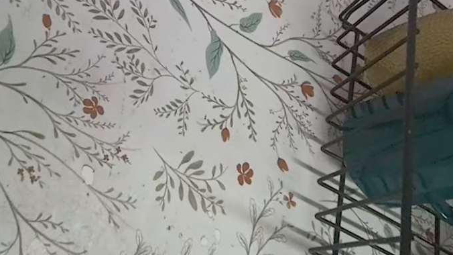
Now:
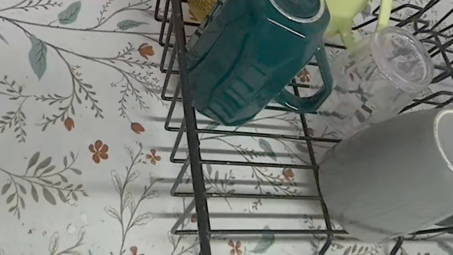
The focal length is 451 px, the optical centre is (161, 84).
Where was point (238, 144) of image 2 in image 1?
[365, 220]
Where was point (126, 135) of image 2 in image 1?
[271, 168]
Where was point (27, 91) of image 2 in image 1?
[197, 85]
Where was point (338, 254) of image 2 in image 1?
out of view
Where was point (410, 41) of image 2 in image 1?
out of view
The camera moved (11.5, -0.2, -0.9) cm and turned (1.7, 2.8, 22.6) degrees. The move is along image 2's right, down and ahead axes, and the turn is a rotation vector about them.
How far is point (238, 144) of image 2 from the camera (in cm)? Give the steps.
In image 1: (365, 220)
Lens distortion: small, but non-square pixels can throw off triangulation
Depth ≈ 38.8 cm
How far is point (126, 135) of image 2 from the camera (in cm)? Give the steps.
In image 1: (271, 168)
Lens distortion: small, but non-square pixels can throw off triangulation
Depth ≈ 35.9 cm
